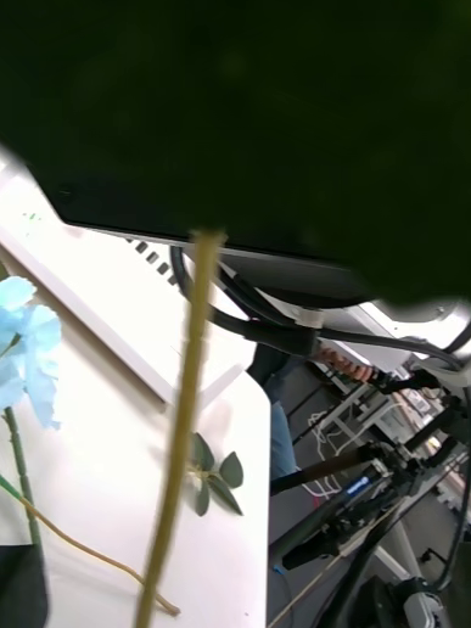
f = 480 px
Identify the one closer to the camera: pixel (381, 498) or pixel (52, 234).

pixel (52, 234)

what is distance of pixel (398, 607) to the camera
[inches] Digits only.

81

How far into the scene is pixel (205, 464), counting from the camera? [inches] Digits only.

22

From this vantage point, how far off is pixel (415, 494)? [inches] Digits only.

42

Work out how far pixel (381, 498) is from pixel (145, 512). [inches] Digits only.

31

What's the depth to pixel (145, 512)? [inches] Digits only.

17

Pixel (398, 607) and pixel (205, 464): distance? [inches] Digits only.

80

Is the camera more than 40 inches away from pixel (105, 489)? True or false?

False.

